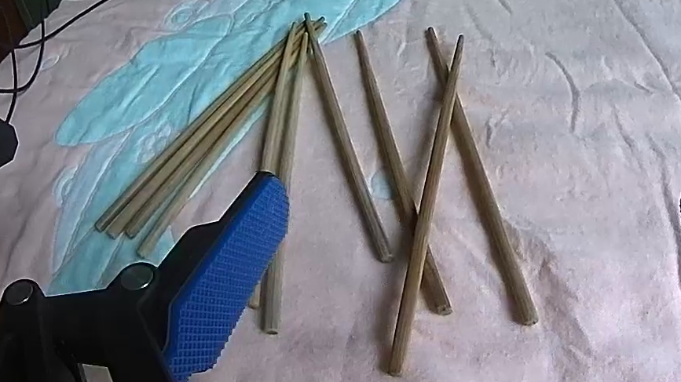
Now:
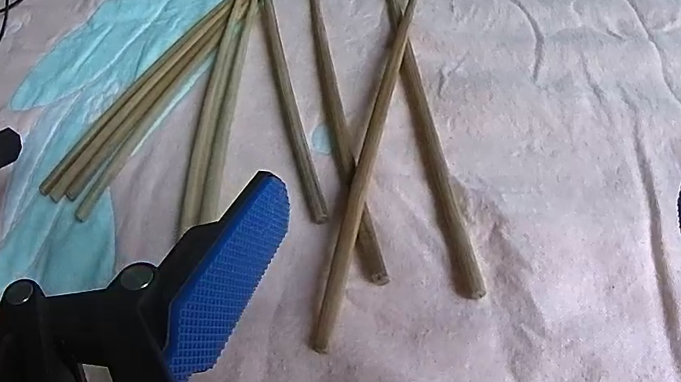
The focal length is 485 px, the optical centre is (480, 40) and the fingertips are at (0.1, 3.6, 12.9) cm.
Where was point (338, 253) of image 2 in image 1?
[406, 290]
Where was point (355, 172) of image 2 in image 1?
[417, 217]
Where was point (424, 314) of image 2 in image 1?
[485, 340]
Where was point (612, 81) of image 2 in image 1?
[641, 131]
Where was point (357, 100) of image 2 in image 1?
[412, 149]
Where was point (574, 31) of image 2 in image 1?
[605, 85]
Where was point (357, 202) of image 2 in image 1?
[421, 244]
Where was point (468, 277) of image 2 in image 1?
[522, 306]
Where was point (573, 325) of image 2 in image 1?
[614, 345]
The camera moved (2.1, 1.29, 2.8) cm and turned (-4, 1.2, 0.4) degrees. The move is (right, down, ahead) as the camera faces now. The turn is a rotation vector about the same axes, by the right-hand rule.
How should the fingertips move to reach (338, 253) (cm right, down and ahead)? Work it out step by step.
In image 1: (406, 290)
Lens distortion: too large to triangulate
Depth ≈ 17.6 cm
Right of the camera ≈ -5.7 cm
Down from the camera ≈ 8.6 cm
Offset = (right, down, depth) - fingertips = (-5.7, 8.6, 17.6) - (0.1, 3.6, 12.9) = (-5.8, 5.0, 4.7) cm
If I closed now, would that point be between the fingertips? no
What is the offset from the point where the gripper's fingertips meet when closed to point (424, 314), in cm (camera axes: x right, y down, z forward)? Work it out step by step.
In image 1: (485, 340)
Lens distortion: too large to triangulate
Depth ≈ 16.7 cm
Right of the camera ≈ -2.2 cm
Down from the camera ≈ 10.8 cm
Offset = (right, down, depth) - fingertips = (-2.2, 10.8, 16.7) - (0.1, 3.6, 12.9) = (-2.3, 7.2, 3.8) cm
If I closed now, would that point be between the fingertips? no
